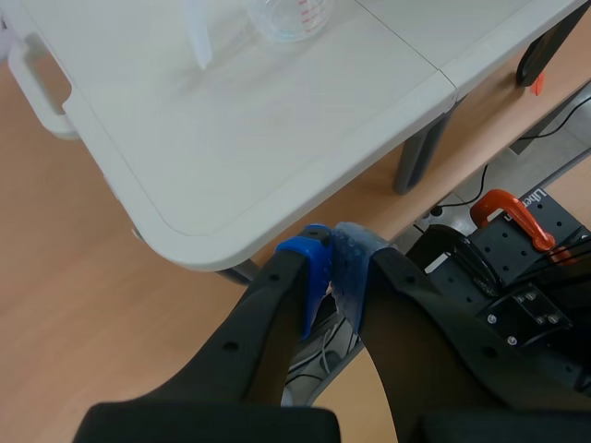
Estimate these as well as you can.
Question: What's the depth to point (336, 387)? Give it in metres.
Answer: 0.427

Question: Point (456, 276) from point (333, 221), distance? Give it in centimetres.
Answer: 17.0

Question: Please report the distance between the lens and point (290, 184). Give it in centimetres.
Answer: 28.2

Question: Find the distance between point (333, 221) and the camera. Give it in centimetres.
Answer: 49.8

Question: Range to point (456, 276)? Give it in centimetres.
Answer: 44.0

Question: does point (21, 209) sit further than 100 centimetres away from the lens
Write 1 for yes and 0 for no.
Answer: 0

